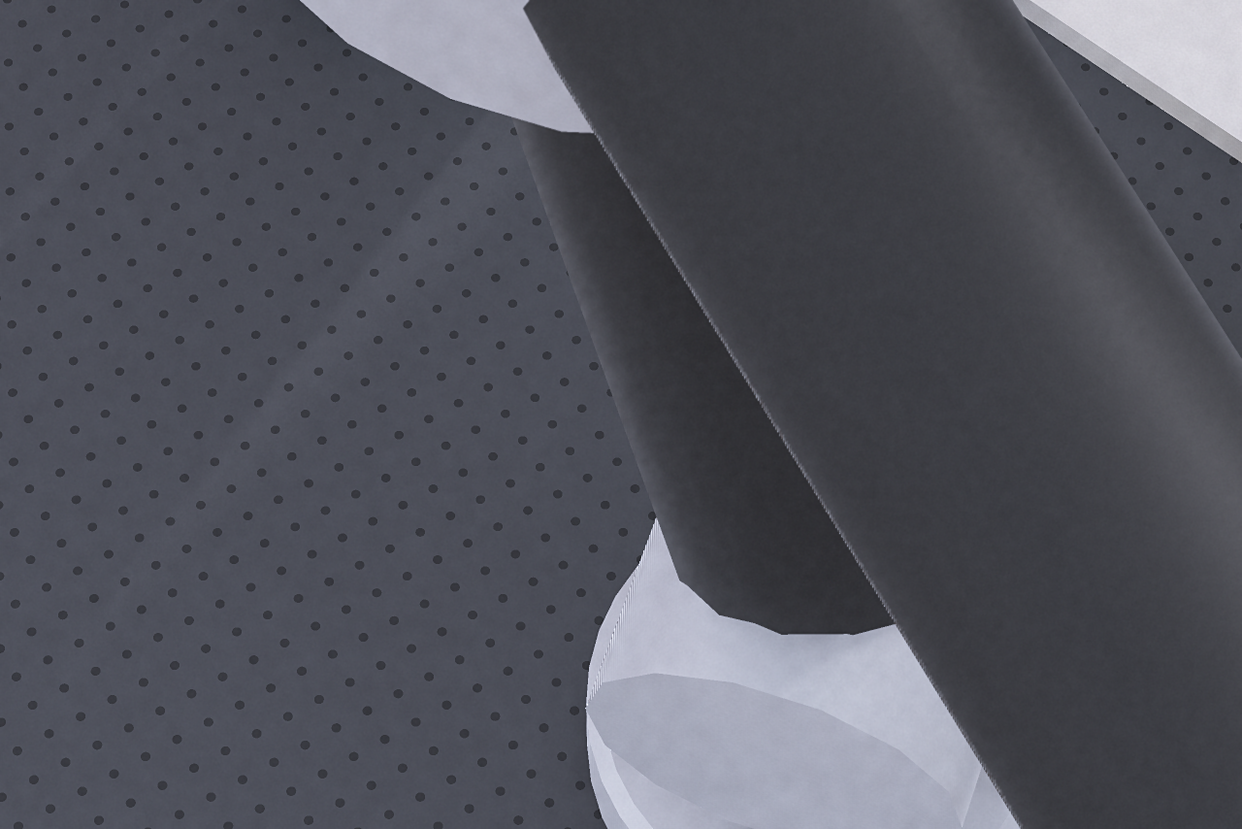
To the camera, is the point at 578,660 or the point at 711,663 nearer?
the point at 711,663

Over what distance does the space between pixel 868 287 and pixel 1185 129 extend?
0.52 metres

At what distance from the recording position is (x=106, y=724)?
1.05 m

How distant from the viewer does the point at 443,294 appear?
3.635 feet

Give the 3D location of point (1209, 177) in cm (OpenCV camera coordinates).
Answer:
(16.5, -6.6, 112.4)

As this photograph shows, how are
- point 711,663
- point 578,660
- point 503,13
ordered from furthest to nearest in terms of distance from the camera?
point 578,660
point 711,663
point 503,13

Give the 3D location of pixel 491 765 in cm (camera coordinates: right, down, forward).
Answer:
(-3.4, 9.2, 104.8)

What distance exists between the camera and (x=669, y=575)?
923 mm

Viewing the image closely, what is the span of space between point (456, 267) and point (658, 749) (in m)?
0.21

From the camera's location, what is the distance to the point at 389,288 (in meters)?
1.11

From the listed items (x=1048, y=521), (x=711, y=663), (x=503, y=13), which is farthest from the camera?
(x=711, y=663)

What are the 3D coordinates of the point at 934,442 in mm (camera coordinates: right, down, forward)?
(49, 4, 622)

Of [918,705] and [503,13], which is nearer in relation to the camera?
[503,13]

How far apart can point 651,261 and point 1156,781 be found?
0.614 feet

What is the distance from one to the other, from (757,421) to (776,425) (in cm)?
15.9

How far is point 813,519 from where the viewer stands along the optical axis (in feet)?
2.79

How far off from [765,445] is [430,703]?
0.26 meters

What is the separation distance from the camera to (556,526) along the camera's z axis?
1.08 m

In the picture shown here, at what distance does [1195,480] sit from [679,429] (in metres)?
0.22

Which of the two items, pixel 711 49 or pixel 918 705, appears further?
pixel 918 705

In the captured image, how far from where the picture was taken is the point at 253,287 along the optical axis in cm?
110.9

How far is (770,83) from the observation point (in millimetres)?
630

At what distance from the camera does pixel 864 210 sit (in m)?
0.63
